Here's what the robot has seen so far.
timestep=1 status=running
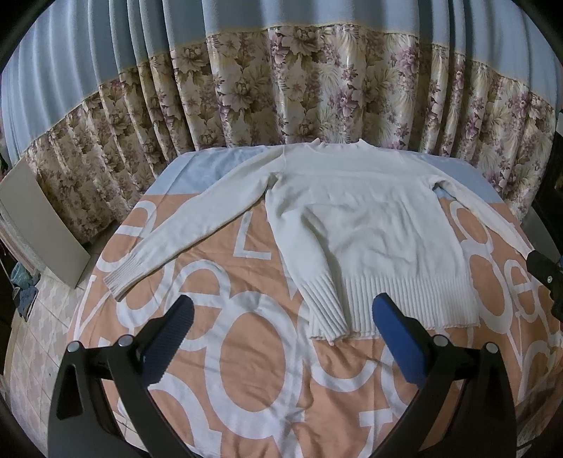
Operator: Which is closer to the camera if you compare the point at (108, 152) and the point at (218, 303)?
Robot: Weighing the point at (108, 152) against the point at (218, 303) for camera distance, the nearer is the point at (218, 303).
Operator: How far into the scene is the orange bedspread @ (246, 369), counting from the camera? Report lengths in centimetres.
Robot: The estimated depth of the orange bedspread @ (246, 369) from the camera is 21.8 cm.
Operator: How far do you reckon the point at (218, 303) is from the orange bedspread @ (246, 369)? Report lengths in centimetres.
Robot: The point at (218, 303) and the orange bedspread @ (246, 369) sit about 10.4 cm from each other.
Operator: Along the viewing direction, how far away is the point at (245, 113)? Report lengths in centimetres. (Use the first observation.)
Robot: The estimated depth of the point at (245, 113) from the camera is 72.6 cm.
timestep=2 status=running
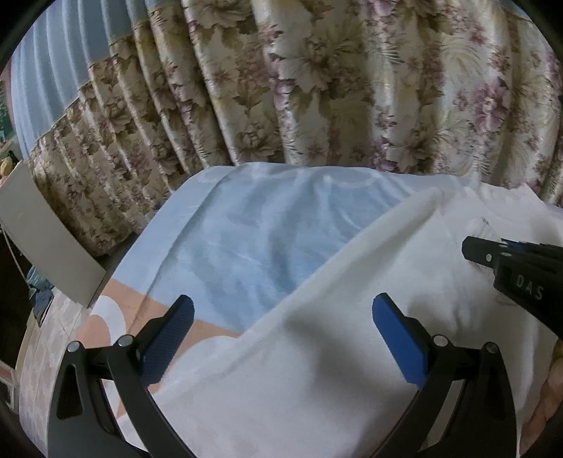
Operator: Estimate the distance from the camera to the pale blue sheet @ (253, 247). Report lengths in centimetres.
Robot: The depth of the pale blue sheet @ (253, 247) is 21.1 cm.
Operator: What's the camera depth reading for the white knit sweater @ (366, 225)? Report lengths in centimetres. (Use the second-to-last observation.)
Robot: Seen from the camera, the white knit sweater @ (366, 225) lies at a depth of 35.4 cm.
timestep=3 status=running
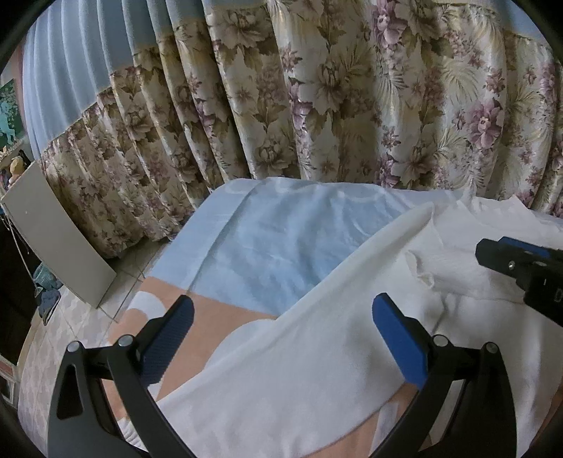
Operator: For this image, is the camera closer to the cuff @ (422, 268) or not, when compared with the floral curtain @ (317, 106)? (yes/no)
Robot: Yes
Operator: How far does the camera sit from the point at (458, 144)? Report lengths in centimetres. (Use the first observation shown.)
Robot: The point at (458, 144) is at a depth of 62.9 cm.
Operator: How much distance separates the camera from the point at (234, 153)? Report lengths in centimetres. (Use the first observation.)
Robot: Looking through the camera, the point at (234, 153) is about 59.7 cm away.
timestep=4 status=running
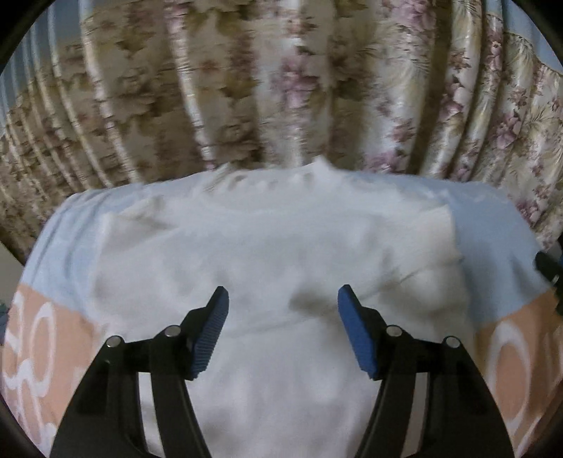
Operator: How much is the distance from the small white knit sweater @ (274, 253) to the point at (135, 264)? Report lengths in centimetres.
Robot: Between the small white knit sweater @ (274, 253) and the point at (135, 264), the distance is 14.2 cm.
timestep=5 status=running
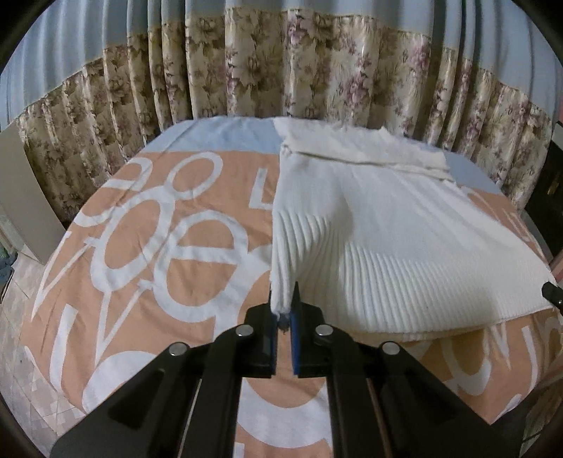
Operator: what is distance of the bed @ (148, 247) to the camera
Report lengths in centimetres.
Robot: Looking through the camera, the bed @ (148, 247) is about 23.1 cm away.
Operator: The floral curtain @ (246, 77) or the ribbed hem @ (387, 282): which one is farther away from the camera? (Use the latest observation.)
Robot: Of the floral curtain @ (246, 77) and the ribbed hem @ (387, 282), the one farther from the camera is the floral curtain.
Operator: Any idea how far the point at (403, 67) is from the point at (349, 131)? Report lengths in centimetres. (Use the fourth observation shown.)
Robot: The distance from the point at (403, 67) to the point at (349, 131) is 22.1 cm.
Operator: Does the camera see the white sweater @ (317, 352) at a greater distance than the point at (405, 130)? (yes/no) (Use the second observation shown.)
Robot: No
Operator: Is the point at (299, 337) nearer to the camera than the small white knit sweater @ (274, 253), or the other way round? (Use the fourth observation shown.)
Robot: Depth-wise, of the small white knit sweater @ (274, 253) and the point at (299, 337), the nearer is the point at (299, 337).
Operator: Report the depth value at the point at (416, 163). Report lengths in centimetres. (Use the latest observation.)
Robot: The distance between the lens and the point at (416, 163) is 34.0 cm.
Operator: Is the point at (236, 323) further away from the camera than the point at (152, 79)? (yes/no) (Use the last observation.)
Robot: No
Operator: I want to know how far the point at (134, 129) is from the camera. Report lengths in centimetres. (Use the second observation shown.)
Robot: The depth at the point at (134, 129) is 53.7 cm.
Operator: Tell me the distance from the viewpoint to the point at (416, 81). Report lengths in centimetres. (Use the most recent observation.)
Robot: Relative to the camera, the point at (416, 81) sits at a depth of 51.1 cm.
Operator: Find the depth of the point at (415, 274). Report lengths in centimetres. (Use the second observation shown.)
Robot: The distance from the camera to the point at (415, 274) comes out to 16.0 cm.
